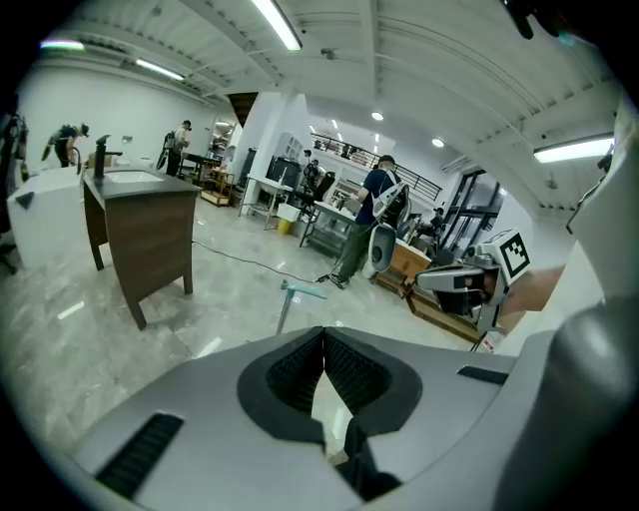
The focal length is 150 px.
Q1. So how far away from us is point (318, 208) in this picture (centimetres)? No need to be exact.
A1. 218 centimetres or so.

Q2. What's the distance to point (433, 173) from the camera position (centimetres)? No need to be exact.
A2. About 533 centimetres from the camera.

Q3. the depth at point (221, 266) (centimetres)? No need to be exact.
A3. Estimated at 128 centimetres.

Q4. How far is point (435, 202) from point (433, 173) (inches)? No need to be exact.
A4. About 52 inches, straight-line.

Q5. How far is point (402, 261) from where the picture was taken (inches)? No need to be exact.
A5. 81 inches, roughly.

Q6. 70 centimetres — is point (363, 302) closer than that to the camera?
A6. no

